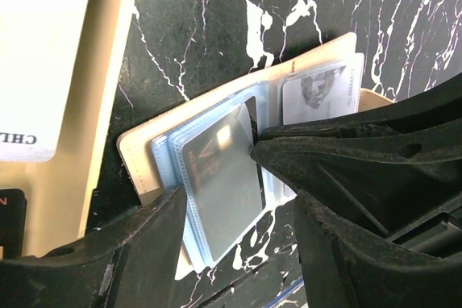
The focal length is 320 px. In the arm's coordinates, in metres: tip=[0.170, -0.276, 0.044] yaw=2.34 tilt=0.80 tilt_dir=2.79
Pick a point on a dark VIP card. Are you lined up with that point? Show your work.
Dark VIP card: at (225, 176)
Where the gripper would land if lowered vertically: (212, 178)
Error right in the image: about 0.009 m
Error up in the image: about -0.003 m
Image right, in the arm's axes = (cos(yaw), sin(yaw)) = (cos(2.34), sin(2.34)) = (-0.696, 0.718)
Image up, in the arm's axes = (-sin(yaw), cos(yaw)) = (-0.718, -0.696)
Move = error right * image right + error up * image up = 0.009 * (-0.696, 0.718) + (-0.003) * (-0.718, -0.696) = (-0.004, 0.009) m
Target = tip + move = (0.170, -0.276) + (-0.004, 0.009) = (0.166, -0.267) m
Length of the move = sqrt((-0.004)^2 + 0.009^2) = 0.010 m
Lined up (within 0.02 m)? 0.010 < 0.02, so yes
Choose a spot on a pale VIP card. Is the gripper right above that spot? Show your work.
Pale VIP card: at (39, 2)
Where the gripper would land if lowered vertically: (212, 178)
Error right in the image: about -0.060 m
Error up in the image: about 0.087 m
Image right, in the arm's axes = (cos(yaw), sin(yaw)) = (cos(2.34), sin(2.34)) = (-0.696, 0.718)
Image up, in the arm's axes = (-sin(yaw), cos(yaw)) = (-0.718, -0.696)
Move = error right * image right + error up * image up = -0.060 * (-0.696, 0.718) + 0.087 * (-0.718, -0.696) = (-0.021, -0.104) m
Target = tip + move = (0.170, -0.276) + (-0.021, -0.104) = (0.149, -0.380) m
Length of the move = sqrt((-0.021)^2 + (-0.104)^2) = 0.106 m
Lined up (within 0.02 m)? 0.106 >= 0.02, so no
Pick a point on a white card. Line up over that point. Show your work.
White card: at (325, 93)
Where the gripper would land if lowered vertically: (212, 178)
Error right in the image: about 0.083 m
Error up in the image: about 0.027 m
Image right, in the arm's axes = (cos(yaw), sin(yaw)) = (cos(2.34), sin(2.34)) = (-0.696, 0.718)
Image up, in the arm's axes = (-sin(yaw), cos(yaw)) = (-0.718, -0.696)
Move = error right * image right + error up * image up = 0.083 * (-0.696, 0.718) + 0.027 * (-0.718, -0.696) = (-0.077, 0.041) m
Target = tip + move = (0.170, -0.276) + (-0.077, 0.041) = (0.093, -0.235) m
Length of the move = sqrt((-0.077)^2 + 0.041^2) = 0.087 m
Lined up already (within 0.02 m)? 0.087 >= 0.02, so no
